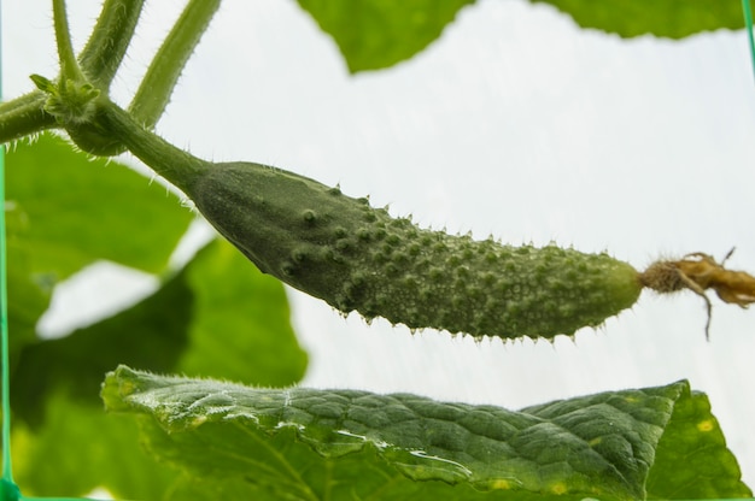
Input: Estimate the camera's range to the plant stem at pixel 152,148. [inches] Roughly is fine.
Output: ~11 inches
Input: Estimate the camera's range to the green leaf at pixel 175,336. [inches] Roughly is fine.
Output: ~19 inches
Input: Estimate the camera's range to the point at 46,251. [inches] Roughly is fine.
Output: ~21 inches
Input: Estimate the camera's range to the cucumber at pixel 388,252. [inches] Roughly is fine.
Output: ~10 inches
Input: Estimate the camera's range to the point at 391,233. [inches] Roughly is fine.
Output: ~10 inches
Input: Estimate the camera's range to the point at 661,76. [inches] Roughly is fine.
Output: ~18 inches
